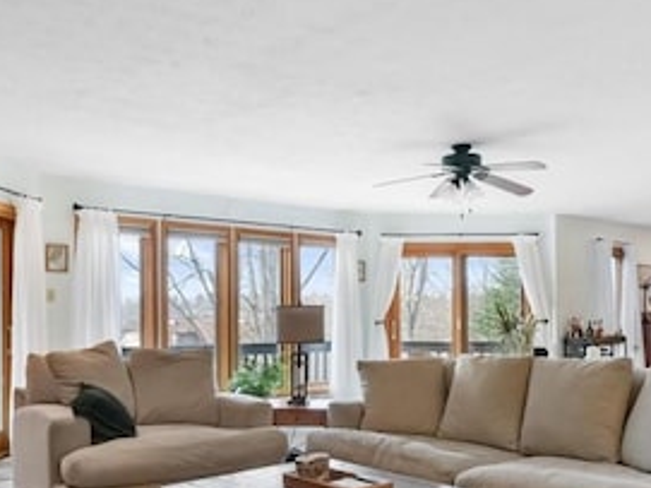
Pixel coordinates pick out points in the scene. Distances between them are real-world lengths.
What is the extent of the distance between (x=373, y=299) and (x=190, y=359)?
3.62 m

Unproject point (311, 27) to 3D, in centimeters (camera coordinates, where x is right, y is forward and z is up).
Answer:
(-6, 294, 86)

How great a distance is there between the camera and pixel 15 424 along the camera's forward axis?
3726 mm

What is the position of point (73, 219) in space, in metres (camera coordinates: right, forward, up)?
(-2.12, 5.86, 0.18)

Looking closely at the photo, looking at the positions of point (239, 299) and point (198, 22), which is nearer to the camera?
point (198, 22)

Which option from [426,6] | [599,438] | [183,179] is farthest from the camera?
[183,179]

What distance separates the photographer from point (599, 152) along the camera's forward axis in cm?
504

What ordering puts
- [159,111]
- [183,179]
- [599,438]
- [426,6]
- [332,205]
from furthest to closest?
[332,205] → [183,179] → [159,111] → [599,438] → [426,6]

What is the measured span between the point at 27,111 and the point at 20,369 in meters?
2.07

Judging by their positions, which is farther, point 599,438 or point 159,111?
point 159,111

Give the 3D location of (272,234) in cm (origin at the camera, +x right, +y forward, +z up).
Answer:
(-54, 717, 7)

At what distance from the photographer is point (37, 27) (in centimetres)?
295

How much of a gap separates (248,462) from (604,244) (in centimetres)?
615

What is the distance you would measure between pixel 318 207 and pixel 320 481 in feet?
16.5

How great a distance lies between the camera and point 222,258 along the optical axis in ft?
22.4

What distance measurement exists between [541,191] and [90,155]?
3.94 meters

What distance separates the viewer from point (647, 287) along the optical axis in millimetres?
9327

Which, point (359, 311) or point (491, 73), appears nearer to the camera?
point (491, 73)

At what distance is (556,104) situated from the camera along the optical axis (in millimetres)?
3963

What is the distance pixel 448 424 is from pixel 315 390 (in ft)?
12.2

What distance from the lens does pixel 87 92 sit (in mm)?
3746

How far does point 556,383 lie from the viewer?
139 inches

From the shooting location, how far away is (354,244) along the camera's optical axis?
7558 mm
